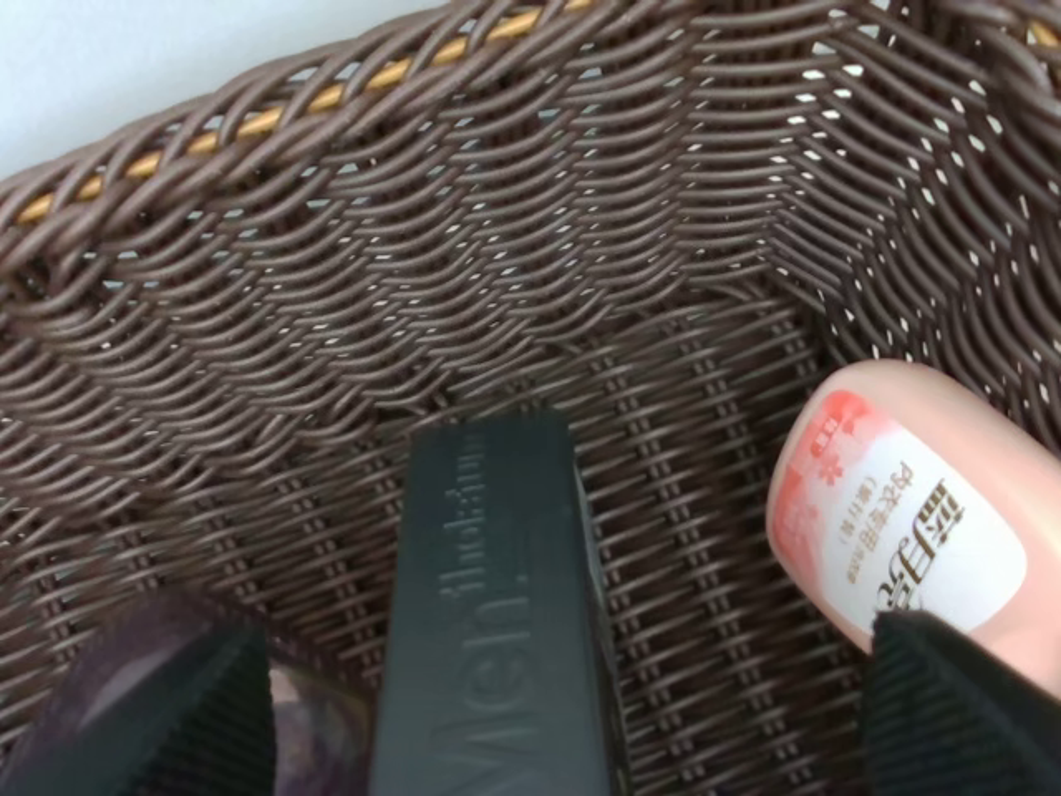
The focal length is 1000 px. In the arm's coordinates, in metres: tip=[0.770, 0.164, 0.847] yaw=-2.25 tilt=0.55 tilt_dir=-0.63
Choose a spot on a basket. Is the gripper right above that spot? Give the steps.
Basket: at (635, 216)
Where the gripper would land: (566, 630)
Error right in the picture ≈ 0.017 m
Error up in the picture ≈ 0.086 m
Picture right, in the arm's axes = (cos(yaw), sin(yaw)) = (cos(-2.25), sin(-2.25)) = (-0.628, -0.778)
Picture up, in the arm's axes = (-sin(yaw), cos(yaw)) = (0.778, -0.628)
Move = error right × picture right + error up × picture up = 0.017 × (-0.628, -0.778) + 0.086 × (0.778, -0.628) = (0.056, -0.067) m
Goal = tip + move = (0.770, 0.164) + (0.056, -0.067) = (0.826, 0.097) m
Distance to move = √(0.056² + (-0.067)²) = 0.087 m
Lined up (within 0.02 m)? 0.087 ≥ 0.02, so no
